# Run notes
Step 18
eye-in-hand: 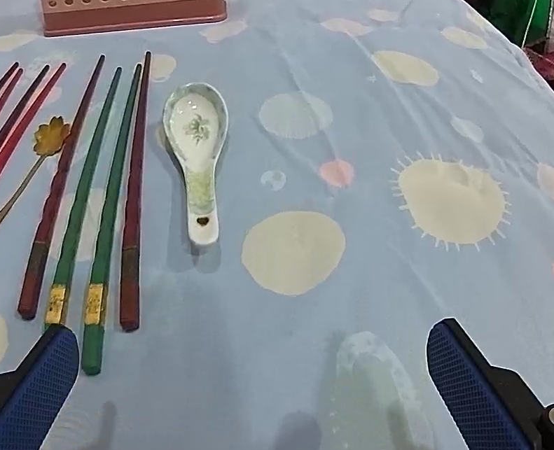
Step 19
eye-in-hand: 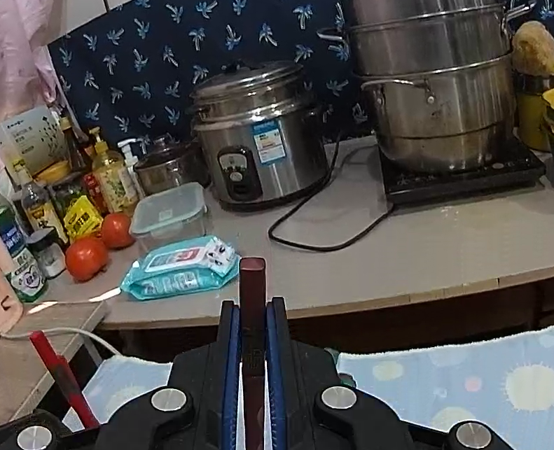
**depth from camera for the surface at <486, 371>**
394 millimetres

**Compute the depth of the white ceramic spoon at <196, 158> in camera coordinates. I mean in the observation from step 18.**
232 millimetres

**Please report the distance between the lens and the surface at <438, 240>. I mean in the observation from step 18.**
202 millimetres

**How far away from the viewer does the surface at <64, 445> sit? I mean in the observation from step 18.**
130 millimetres

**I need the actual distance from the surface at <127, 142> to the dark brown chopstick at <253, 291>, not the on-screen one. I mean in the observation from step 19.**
1077 millimetres

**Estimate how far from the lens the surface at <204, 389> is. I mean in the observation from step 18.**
152 millimetres

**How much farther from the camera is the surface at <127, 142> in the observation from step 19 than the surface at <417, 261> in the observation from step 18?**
897 millimetres

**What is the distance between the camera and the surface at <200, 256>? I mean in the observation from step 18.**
193 millimetres

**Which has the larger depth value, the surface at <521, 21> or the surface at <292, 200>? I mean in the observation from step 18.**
The surface at <521, 21>

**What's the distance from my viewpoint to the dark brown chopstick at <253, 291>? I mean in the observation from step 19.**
115 millimetres

